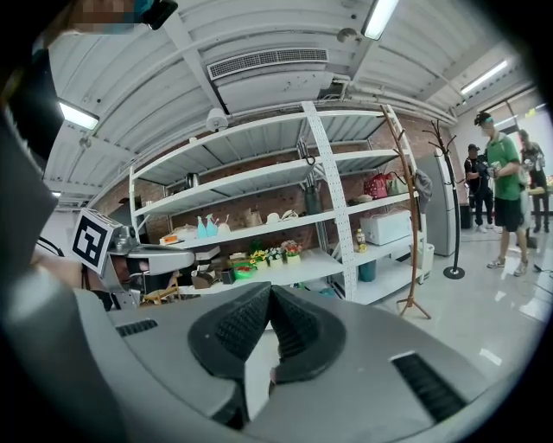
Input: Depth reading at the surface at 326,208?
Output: Close to 1.53 meters.
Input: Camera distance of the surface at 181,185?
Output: 1.59 meters.
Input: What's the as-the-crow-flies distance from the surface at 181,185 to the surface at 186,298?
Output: Just about 1.46 meters.
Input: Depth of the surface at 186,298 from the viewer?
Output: Looks like 1.19 meters.
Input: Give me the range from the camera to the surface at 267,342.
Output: Close to 0.97 meters.
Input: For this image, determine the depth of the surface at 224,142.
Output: The surface at 224,142 sits about 1.06 meters away.
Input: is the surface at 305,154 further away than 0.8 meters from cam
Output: Yes
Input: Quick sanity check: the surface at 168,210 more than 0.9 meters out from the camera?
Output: Yes
